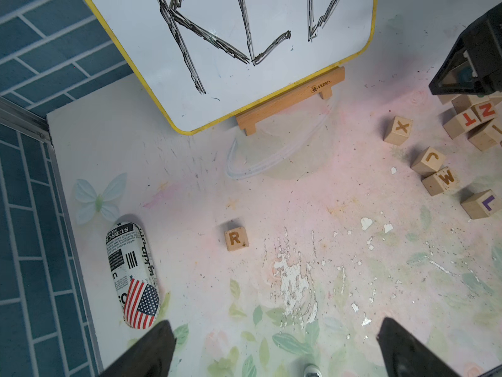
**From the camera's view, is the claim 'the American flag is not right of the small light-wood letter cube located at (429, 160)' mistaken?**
No.

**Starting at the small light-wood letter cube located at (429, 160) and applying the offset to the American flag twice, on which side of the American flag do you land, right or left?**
Left.

